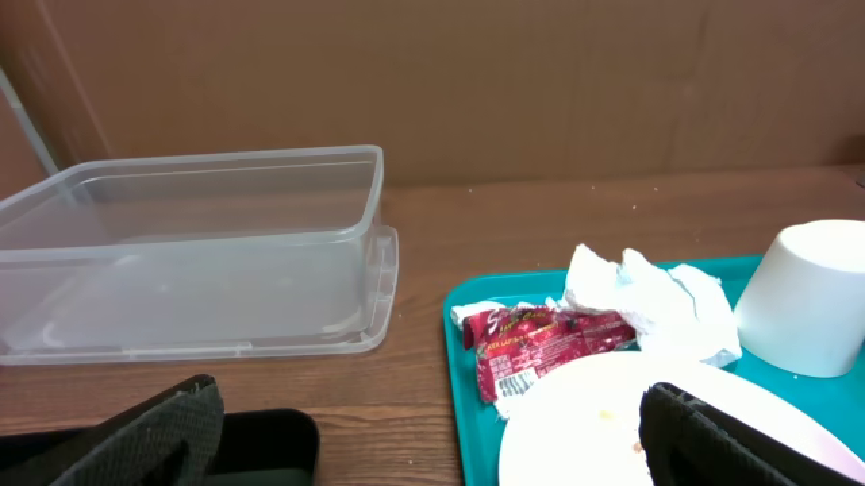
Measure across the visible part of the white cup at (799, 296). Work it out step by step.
Physical span ≈ 10.1 cm
Opposite edges: (799, 226), (799, 373)
Span in the image = 373 − 226 = 147 px
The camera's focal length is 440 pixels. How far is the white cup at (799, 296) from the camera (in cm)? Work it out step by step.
Depth = focal length × physical span / span in the image = 440 × 10.1 / 147 = 30.2 cm
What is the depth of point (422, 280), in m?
0.42
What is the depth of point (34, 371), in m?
0.34
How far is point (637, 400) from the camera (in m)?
0.28
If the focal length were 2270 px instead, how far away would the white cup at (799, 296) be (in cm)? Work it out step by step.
Depth = focal length × physical span / span in the image = 2270 × 10.1 / 147 = 156.0 cm
